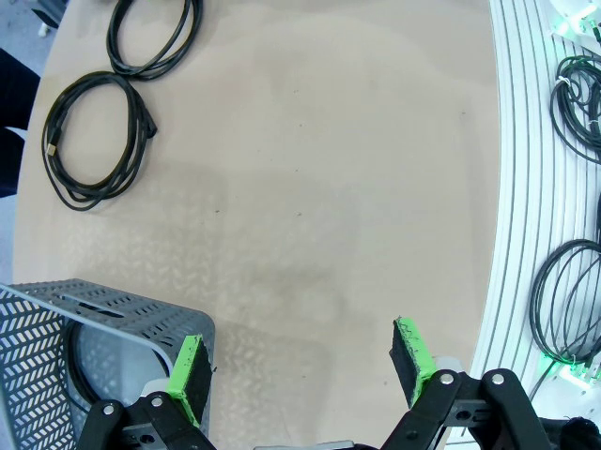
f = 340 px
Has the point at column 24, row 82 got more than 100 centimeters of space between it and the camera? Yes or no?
No

